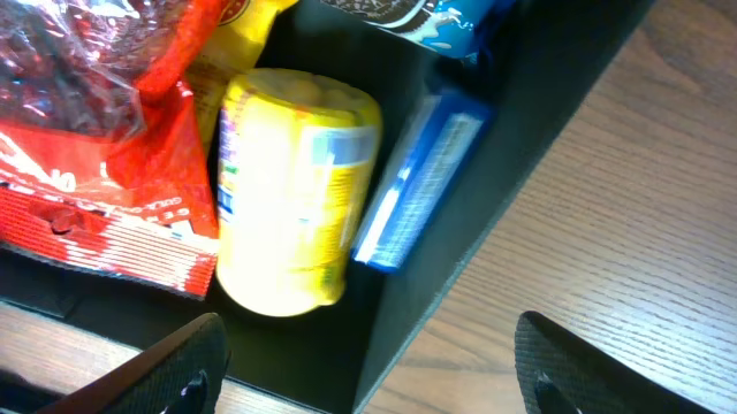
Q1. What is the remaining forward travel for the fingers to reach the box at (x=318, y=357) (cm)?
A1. Around 4.9 centimeters forward.

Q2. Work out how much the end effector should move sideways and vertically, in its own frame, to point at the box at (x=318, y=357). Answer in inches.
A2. It's 0.8 inches to the left and 2.2 inches down.

